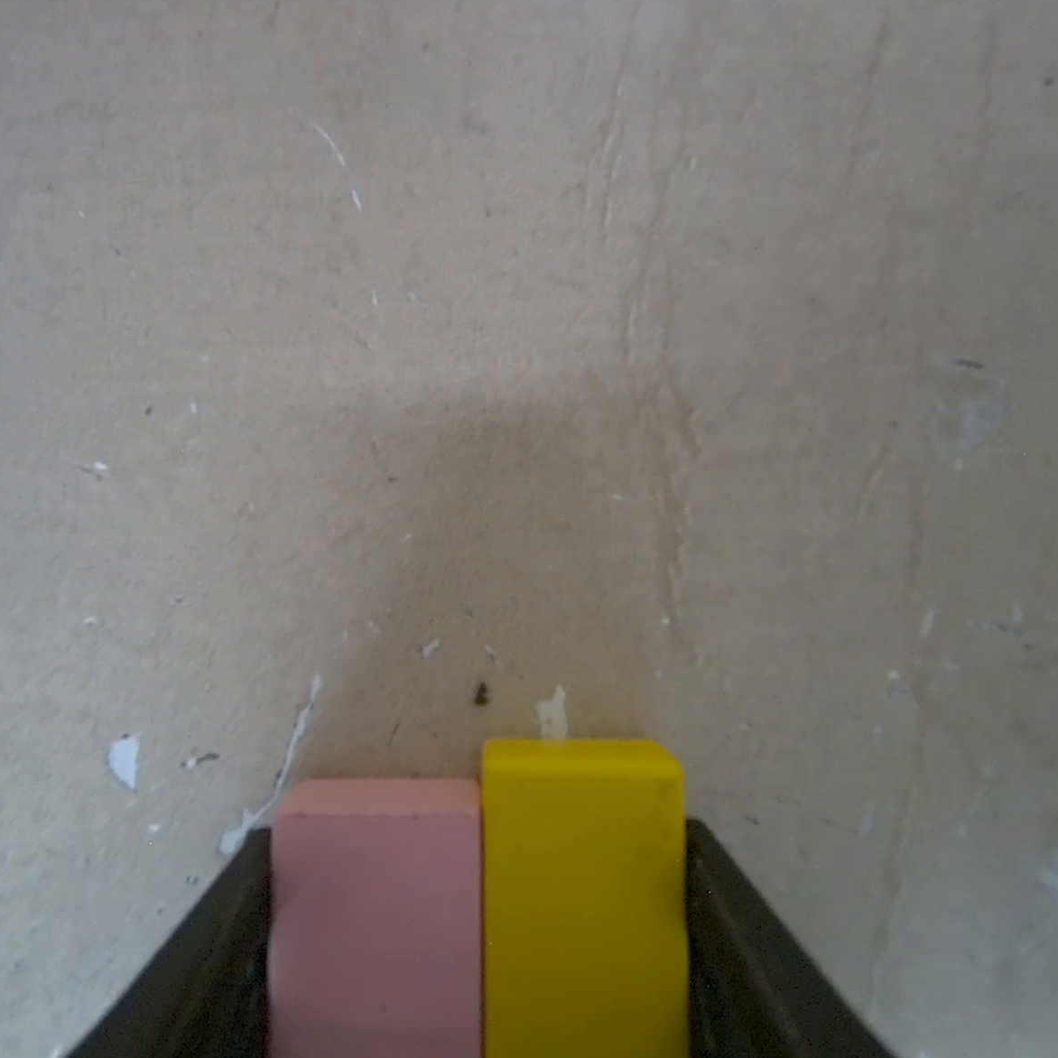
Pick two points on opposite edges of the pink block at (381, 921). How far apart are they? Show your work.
Physical size ≈ 2.9 cm
Edges: (272, 921), (481, 921)
Apparent size = 481 - 272 = 209 px
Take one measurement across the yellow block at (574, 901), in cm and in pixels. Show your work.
Physical size ≈ 2.7 cm
Edges: (483, 902), (684, 900)
Apparent size = sqrt((684 - 483)^2 + (902 - 900)^2) = 201 px
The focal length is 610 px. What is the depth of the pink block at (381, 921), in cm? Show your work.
Distance = focal length * physical size / apparent size = 610 * 2.9 / 209 = 8.5 cm
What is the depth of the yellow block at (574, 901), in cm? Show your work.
Distance = focal length * physical size / apparent size = 610 * 2.7 / 201 = 8.2 cm
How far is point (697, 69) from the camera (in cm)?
11.2
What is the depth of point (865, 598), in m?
0.102
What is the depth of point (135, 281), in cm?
11.0
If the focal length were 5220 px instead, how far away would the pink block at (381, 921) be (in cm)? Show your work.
Distance = focal length * physical size / apparent size = 5220 * 2.9 / 209 = 72.4 cm
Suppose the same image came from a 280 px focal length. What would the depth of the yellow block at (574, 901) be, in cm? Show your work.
Distance = focal length * physical size / apparent size = 280 * 2.7 / 201 = 3.8 cm
